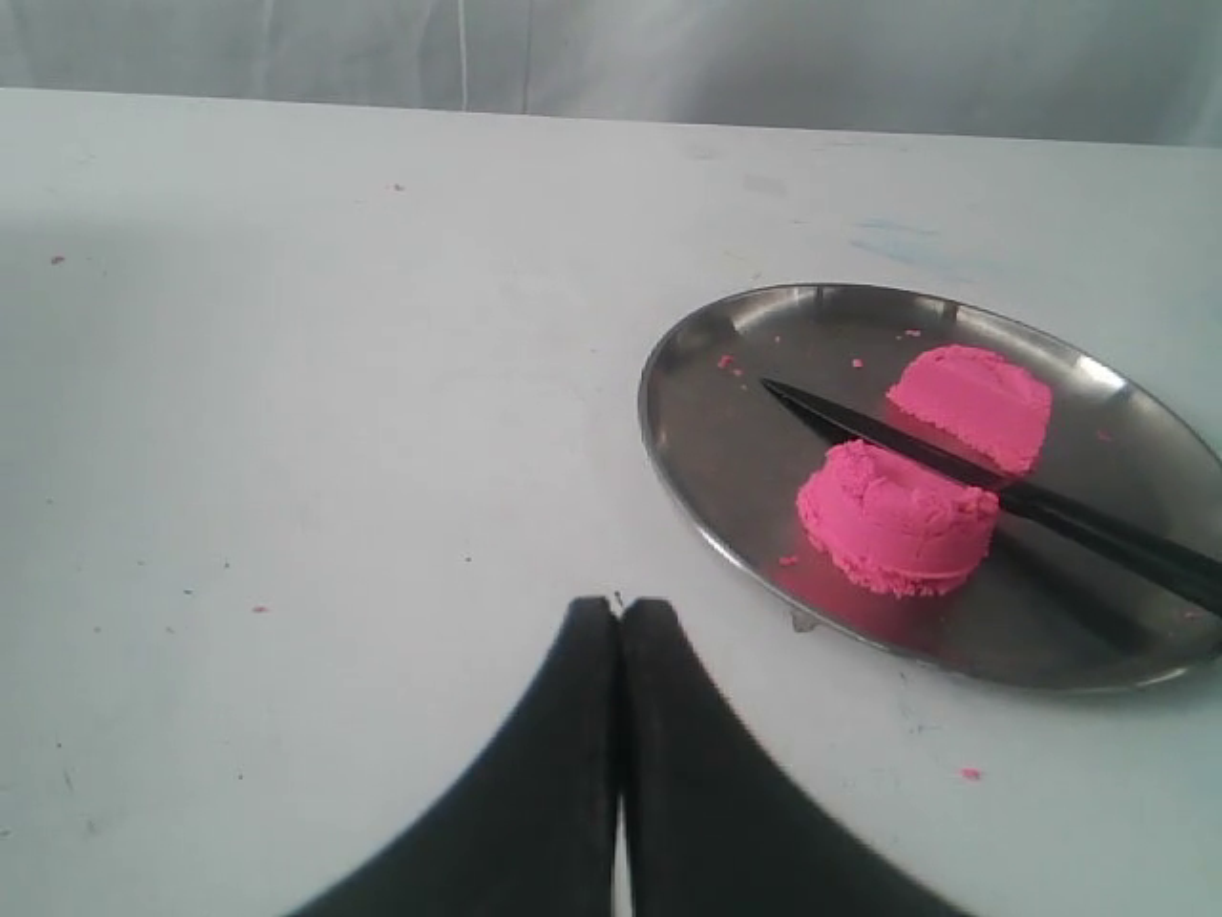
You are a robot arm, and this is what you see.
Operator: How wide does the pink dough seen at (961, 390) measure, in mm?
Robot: around 65 mm
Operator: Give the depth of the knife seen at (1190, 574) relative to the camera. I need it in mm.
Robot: around 346 mm
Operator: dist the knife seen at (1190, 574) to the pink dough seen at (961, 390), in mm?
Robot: around 117 mm
